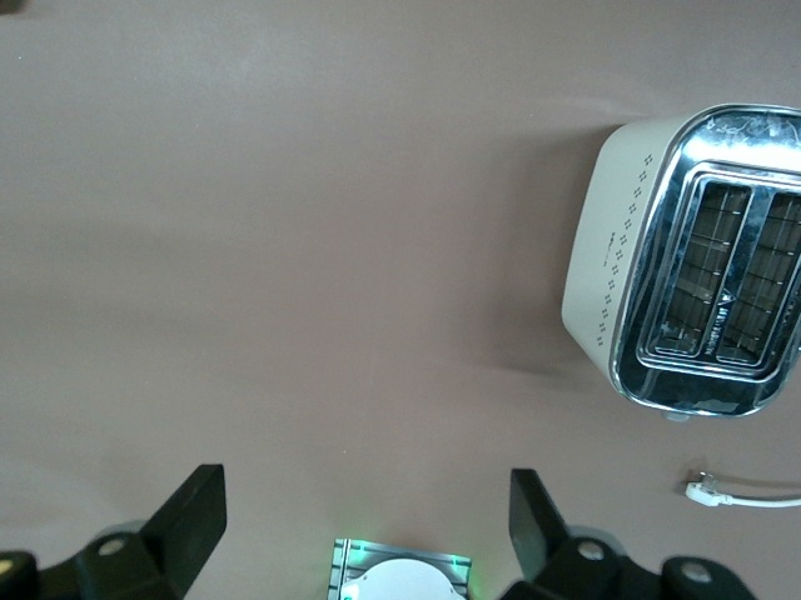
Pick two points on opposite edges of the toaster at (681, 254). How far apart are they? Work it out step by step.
Actual size ≈ 24.9 cm
Opposite edges: (681, 118), (681, 418)
Apparent size = 418 - 118 = 300 px
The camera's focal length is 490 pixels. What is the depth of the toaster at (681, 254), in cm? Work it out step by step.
Distance = focal length · actual size / apparent size = 490 · 24.9 / 300 = 40.7 cm
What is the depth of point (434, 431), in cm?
63.1
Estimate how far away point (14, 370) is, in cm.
63.1
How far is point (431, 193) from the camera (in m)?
0.545
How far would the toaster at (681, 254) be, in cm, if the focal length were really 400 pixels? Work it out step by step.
Distance = focal length · actual size / apparent size = 400 · 24.9 / 300 = 33.2 cm
